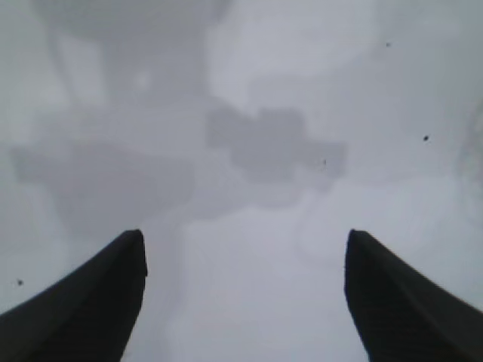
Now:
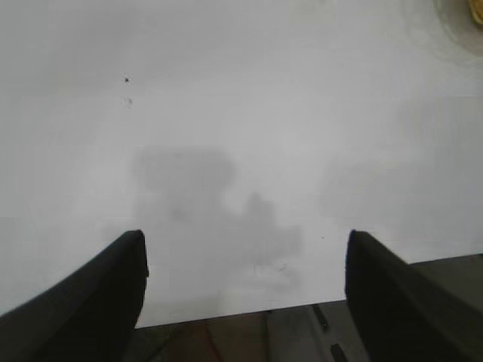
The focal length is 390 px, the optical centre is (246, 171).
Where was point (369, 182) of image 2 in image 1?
out of view
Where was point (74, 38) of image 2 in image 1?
out of view
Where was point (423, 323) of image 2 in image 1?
on the gripper
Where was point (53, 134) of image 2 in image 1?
out of view
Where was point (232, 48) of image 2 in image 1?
[190, 231]
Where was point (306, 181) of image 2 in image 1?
out of view
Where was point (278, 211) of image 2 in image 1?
out of view
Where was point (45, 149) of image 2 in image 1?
out of view
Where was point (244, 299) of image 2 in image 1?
out of view
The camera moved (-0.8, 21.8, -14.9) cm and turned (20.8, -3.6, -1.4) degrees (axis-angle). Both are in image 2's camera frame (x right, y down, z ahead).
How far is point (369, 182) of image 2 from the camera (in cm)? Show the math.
Match in image 1: out of view, so can't triangulate
Depth by eye: about 34.4 cm
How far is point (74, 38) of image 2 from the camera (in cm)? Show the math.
Match in image 1: out of view, so can't triangulate
Depth by eye: about 34.4 cm
